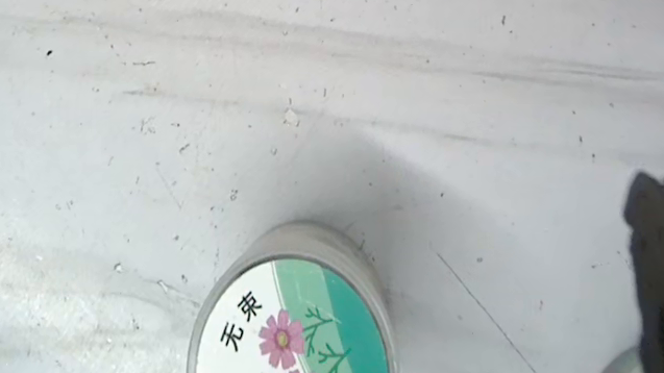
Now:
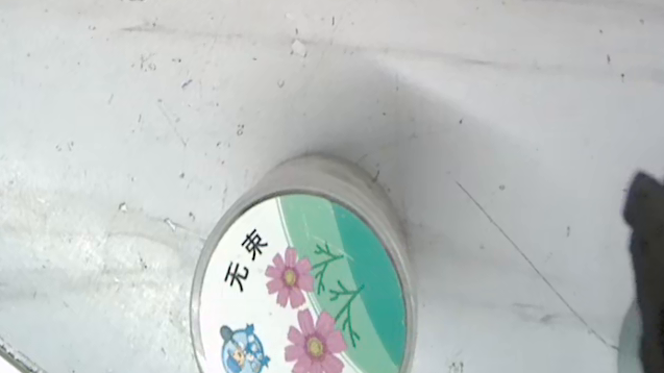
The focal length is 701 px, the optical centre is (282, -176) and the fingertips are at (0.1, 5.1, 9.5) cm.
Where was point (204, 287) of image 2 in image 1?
[201, 346]
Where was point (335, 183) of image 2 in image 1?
[324, 250]
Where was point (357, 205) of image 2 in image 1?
[345, 271]
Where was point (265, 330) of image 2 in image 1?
out of view
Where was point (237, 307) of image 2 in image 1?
[231, 367]
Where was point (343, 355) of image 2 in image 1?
out of view
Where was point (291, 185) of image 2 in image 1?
[284, 250]
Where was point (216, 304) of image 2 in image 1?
[211, 363]
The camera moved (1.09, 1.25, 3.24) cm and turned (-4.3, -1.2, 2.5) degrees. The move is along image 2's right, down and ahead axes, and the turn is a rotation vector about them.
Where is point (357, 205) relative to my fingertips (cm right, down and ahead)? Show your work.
Same point in image 1: (345, 271)
Lens distortion: small
Without the rotation = (345, 271) rotated by (4.3, 1.2, -2.5) degrees = (374, 198)
Disparity in x = 374 − 357 = 17 px
Pixels from centre = 374 − 282 = 92 px
Depth = (focal length × move right − pixels from centre × move ahead) / disparity = (701 × 1.09 − 92 × 3.24) / 17 = (764.09 − 298.08) / 17 = 466.01 / 17 = 27.4 cm
Right of the camera ≈ 2.9 cm
Down from the camera ≈ 13.9 cm
Offset = (right, down, depth) − fingertips = (2.9, 13.9, 27.4) − (0.1, 5.1, 9.5) = (2.8, 8.8, 17.9) cm
Between the fingers? no
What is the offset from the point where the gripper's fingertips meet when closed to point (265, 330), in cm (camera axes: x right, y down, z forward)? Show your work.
Same point in image 1: out of view, so can't triangulate
Depth by eye ≈ 25.2 cm
Right of the camera ≈ -0.6 cm
Down from the camera ≈ 17.0 cm
Offset = (right, down, depth) − fingertips = (-0.6, 17.0, 25.2) − (0.1, 5.1, 9.5) = (-0.7, 11.9, 15.7) cm
Between the fingers? no
